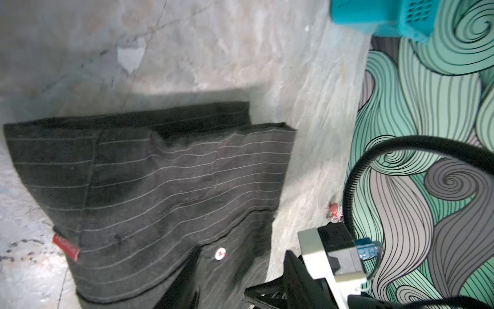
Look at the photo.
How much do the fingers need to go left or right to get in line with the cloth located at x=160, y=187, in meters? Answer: left by 0.06
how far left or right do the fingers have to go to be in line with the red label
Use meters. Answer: left by 0.10
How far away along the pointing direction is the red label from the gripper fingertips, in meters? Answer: 0.01
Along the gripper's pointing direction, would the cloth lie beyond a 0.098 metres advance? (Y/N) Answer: N
